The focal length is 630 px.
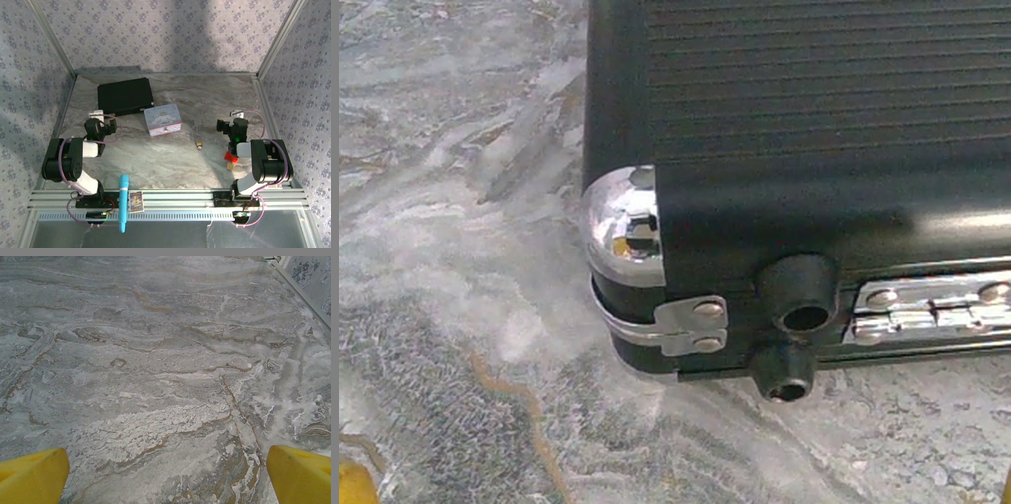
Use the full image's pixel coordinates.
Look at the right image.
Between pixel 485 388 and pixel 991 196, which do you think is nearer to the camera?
pixel 991 196

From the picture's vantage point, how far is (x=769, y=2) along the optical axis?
5.31 inches

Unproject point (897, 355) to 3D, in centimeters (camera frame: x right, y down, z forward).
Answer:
(5.0, 2.3, 13.9)

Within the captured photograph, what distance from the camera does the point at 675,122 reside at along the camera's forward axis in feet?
0.378

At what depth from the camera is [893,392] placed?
0.492 ft

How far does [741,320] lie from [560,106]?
0.420 feet

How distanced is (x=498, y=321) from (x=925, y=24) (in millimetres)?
125

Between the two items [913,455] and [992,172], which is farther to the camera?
[913,455]

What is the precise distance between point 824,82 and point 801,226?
3.2 cm

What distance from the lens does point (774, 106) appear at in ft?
0.379

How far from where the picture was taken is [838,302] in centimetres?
11.7

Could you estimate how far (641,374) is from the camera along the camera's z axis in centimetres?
15.3

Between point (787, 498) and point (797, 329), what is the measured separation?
0.048m

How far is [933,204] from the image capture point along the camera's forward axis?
10.6cm

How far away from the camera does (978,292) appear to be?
0.117m

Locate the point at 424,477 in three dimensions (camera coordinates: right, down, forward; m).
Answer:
(-0.059, 0.053, 0.145)

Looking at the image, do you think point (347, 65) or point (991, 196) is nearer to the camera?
point (991, 196)
